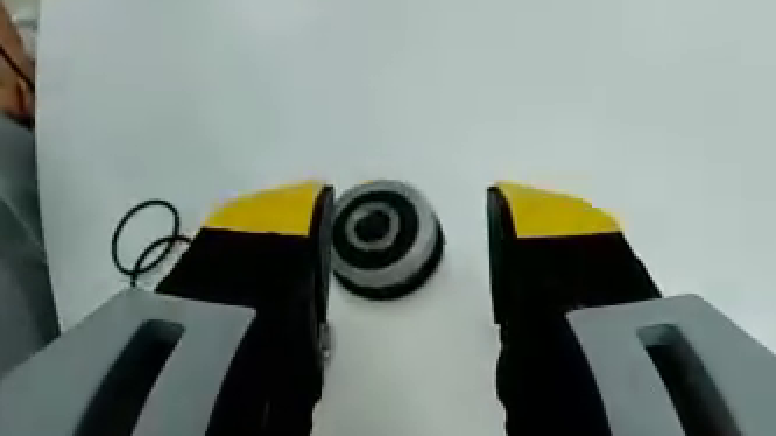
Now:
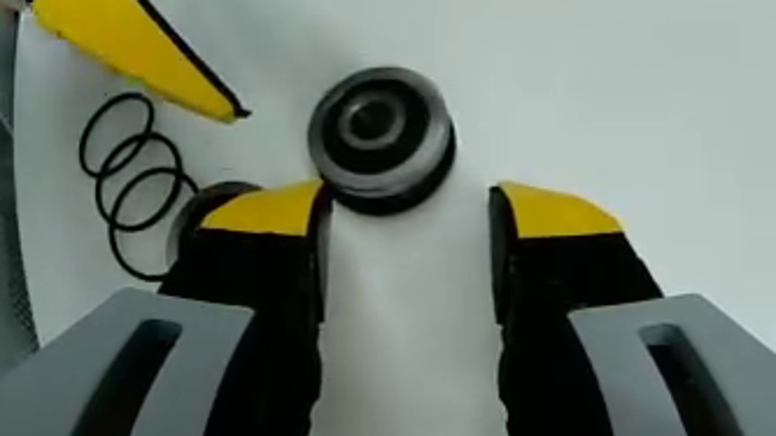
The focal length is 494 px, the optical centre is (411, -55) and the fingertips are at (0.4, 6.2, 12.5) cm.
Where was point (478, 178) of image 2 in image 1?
[469, 258]
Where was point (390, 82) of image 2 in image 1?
[386, 194]
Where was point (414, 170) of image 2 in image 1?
[411, 261]
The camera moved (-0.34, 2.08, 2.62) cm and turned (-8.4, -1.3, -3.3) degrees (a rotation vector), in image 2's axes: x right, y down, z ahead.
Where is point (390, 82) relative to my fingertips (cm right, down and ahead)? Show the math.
Match in image 1: (386, 194)
Lens distortion: too large to triangulate
Depth ≈ 14.1 cm
Right of the camera = (x - centre x) · depth / focal length = (390 - 411) · 14.1 / 494 = -0.6 cm
Down from the camera = (y - centre y) · depth / focal length = (82 - (-55)) · 14.1 / 494 = 3.9 cm
Offset = (right, down, depth) - fingertips = (-0.6, 3.9, 14.1) - (0.4, 6.2, 12.5) = (-1.0, -2.3, 1.6) cm
Between the fingers? no
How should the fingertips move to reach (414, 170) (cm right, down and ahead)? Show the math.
Match in image 1: (411, 261)
Lens distortion: too large to triangulate
Depth ≈ 11.9 cm
Right of the camera ≈ 0.1 cm
Down from the camera ≈ 5.8 cm
Offset = (right, down, depth) - fingertips = (0.1, 5.8, 11.9) - (0.4, 6.2, 12.5) = (-0.3, -0.4, -0.6) cm
Between the fingers? yes
